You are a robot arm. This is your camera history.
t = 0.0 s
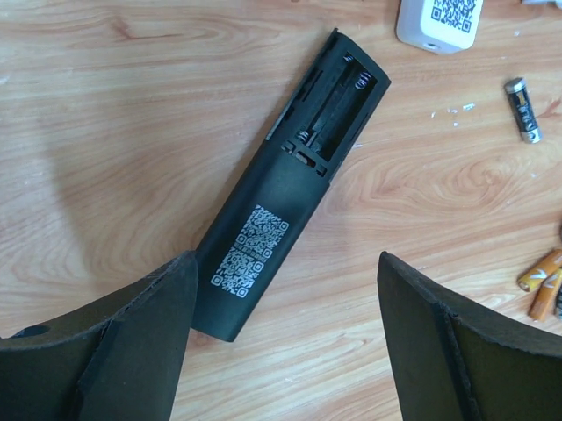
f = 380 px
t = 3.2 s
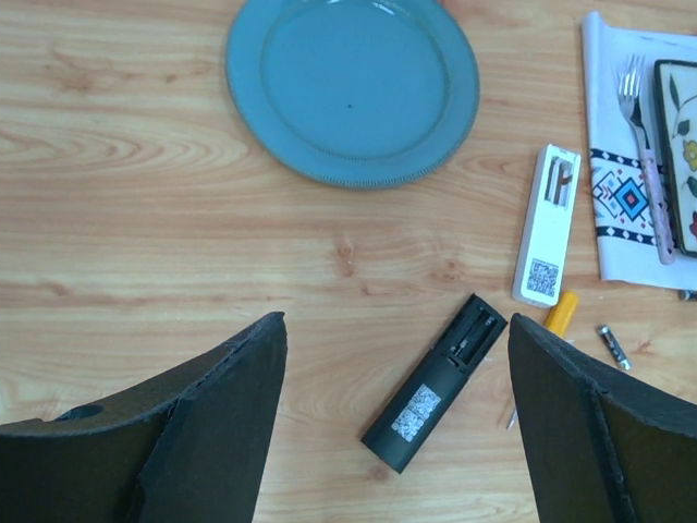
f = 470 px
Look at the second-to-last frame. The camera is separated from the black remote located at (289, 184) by 17.2 cm.
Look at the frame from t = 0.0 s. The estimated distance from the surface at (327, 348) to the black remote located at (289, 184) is 10.5 cm.
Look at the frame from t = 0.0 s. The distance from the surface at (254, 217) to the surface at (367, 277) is 8.7 cm.
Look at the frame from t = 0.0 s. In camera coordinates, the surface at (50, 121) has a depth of 14.7 cm.
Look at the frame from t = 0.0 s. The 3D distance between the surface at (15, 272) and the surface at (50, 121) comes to 6.2 cm.
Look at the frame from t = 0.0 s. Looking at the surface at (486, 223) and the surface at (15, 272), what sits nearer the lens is the surface at (15, 272).
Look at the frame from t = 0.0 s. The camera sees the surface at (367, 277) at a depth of 21.8 cm.
